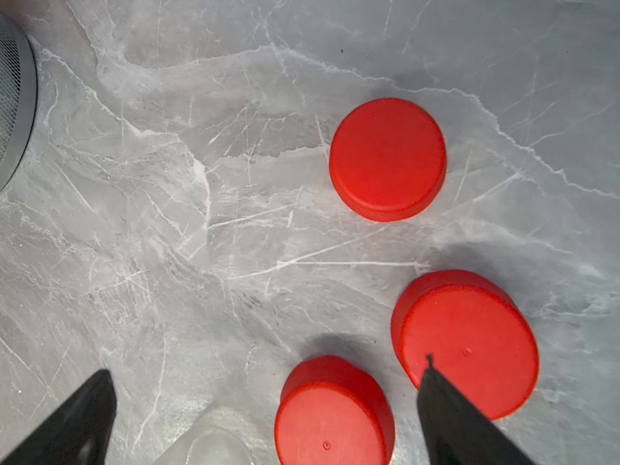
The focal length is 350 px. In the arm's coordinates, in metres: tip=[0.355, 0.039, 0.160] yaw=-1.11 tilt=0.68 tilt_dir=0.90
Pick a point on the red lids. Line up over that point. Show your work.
Red lids: at (387, 158)
Where the gripper would land: (341, 302)
Offset right in the image ~ 0.033 m
Offset up in the image ~ 0.083 m
Image right, in the arm's axes = (cos(yaw), sin(yaw)) = (cos(-1.11), sin(-1.11)) = (0.445, -0.896)
Image up, in the arm's axes = (-sin(yaw), cos(yaw)) = (0.896, 0.445)
Move = offset right * image right + offset up * image up = 0.033 * (0.445, -0.896) + 0.083 * (0.896, 0.445) = (0.089, 0.007) m
Goal = tip + move = (0.355, 0.039) + (0.089, 0.007) = (0.444, 0.046) m
Distance to move = sqrt(0.089**2 + 0.007**2) = 0.089 m
Lined up before moving (within 0.02 m)? 0.089 >= 0.02, so no
